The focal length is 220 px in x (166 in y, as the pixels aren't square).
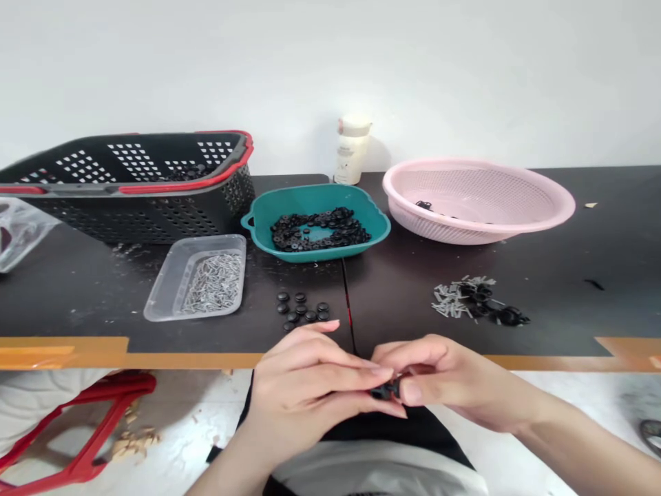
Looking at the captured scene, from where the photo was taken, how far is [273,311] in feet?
1.03

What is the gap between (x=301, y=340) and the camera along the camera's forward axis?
16.0cm

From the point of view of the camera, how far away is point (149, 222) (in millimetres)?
328

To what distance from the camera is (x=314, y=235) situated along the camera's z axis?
424 millimetres

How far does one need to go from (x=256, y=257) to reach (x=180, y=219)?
147mm

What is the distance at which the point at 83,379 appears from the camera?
1.471 feet

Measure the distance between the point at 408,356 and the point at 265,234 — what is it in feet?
0.98

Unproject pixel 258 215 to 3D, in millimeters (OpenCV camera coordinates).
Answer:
(-127, -75, 371)

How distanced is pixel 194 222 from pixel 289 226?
169 millimetres

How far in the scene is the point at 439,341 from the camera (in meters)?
0.19

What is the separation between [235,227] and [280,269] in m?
0.13

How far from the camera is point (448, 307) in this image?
0.33 meters

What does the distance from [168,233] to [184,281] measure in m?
0.13

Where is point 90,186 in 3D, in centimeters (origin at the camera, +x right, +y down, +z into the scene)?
(-29.6, -10.0, 24.0)

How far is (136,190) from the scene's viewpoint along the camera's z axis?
0.25 metres

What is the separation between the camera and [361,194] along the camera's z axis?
404 mm

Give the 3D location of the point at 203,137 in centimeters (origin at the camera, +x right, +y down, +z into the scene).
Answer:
(-24.5, -28.1, 39.6)
